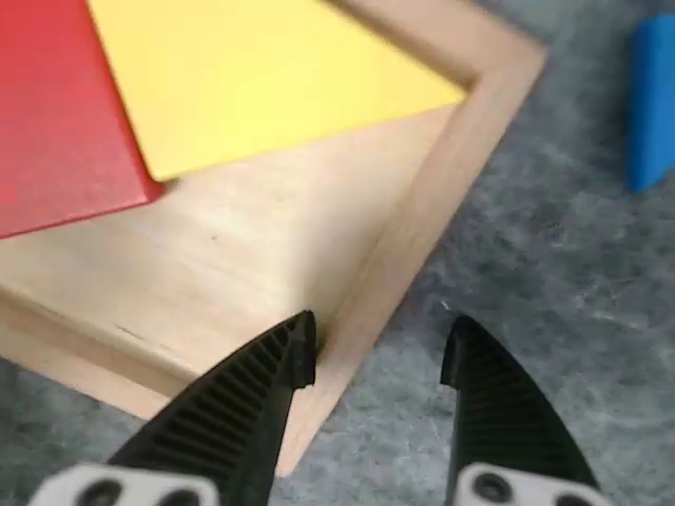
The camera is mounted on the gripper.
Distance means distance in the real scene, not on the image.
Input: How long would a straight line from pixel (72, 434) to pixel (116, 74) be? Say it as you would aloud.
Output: ten centimetres
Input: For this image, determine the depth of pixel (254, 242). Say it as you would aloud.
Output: twelve centimetres
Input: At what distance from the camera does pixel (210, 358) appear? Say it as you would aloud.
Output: thirteen centimetres
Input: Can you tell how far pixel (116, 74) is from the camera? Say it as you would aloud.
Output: eleven centimetres
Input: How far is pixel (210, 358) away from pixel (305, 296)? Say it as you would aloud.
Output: three centimetres
